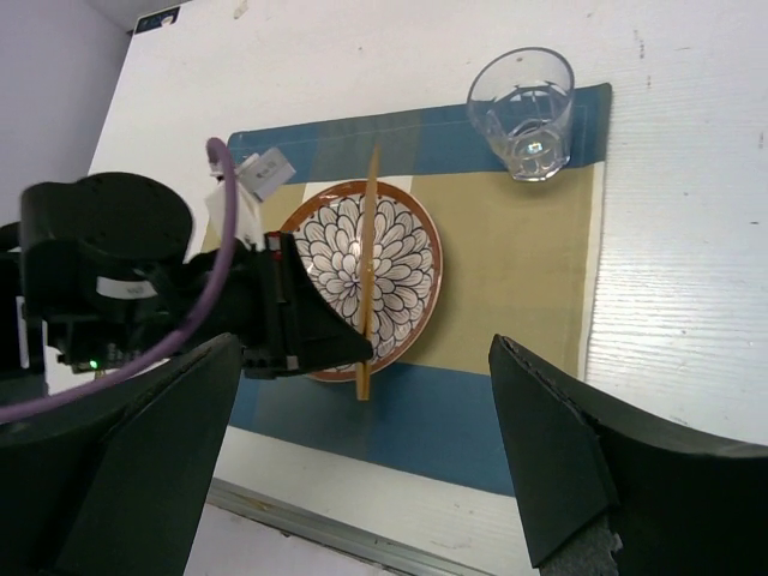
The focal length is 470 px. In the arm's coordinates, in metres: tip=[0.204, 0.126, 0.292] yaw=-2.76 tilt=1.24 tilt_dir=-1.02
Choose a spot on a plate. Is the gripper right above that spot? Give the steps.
Plate: at (327, 225)
Going straight down, the gripper lands at: (527, 410)
Error right in the picture ≈ -0.192 m
Error up in the picture ≈ 0.201 m
Picture right, in the arm's axes = (cos(yaw), sin(yaw)) = (cos(-2.76), sin(-2.76)) = (-0.928, -0.372)
Picture up, in the arm's axes = (-sin(yaw), cos(yaw)) = (0.372, -0.928)
Move = error right · picture right + error up · picture up = -0.192 · (-0.928, -0.372) + 0.201 · (0.372, -0.928) = (0.253, -0.115) m
New position = tip + move = (0.204, 0.126) + (0.253, -0.115) = (0.457, 0.011) m
Length of the move = √(0.253² + (-0.115)²) = 0.278 m
Lined up (within 0.02 m)? 0.278 ≥ 0.02, so no
